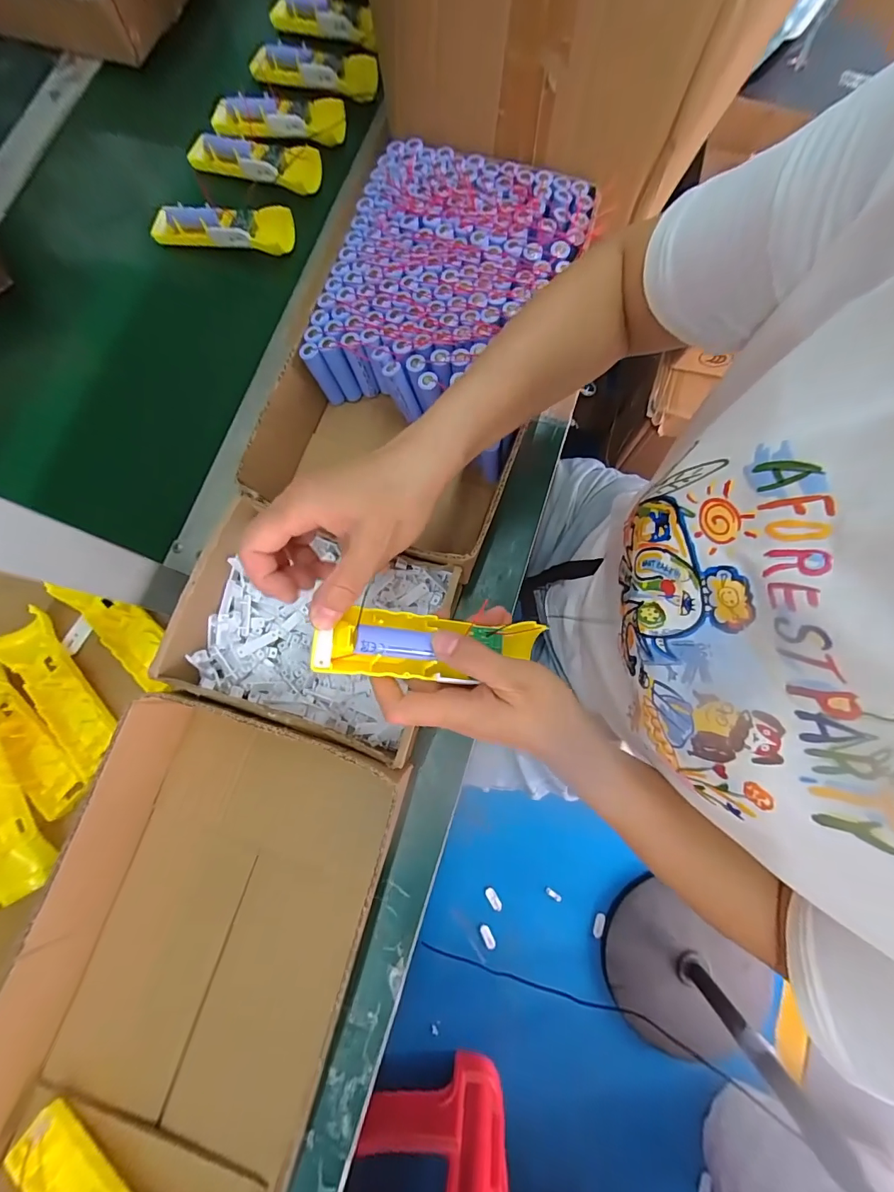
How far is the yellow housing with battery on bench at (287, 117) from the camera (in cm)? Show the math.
Endpoints: (212, 115), (346, 123)
Real size ≈ 15.8 cm
Size in the image = sqrt((346 - 212)^2 + (123 - 115)^2) = 134 px
Focal length ≈ 430 px
Distance from the camera = focal length * real size / size in the image = 430 * 15.8 / 134 = 50.7 cm
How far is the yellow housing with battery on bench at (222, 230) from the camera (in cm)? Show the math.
Endpoints: (150, 230), (296, 230)
Real size ≈ 16.5 cm
Size in the image = 296 - 150 = 146 px
Distance from the camera = focal length * real size / size in the image = 430 * 16.5 / 146 = 48.6 cm
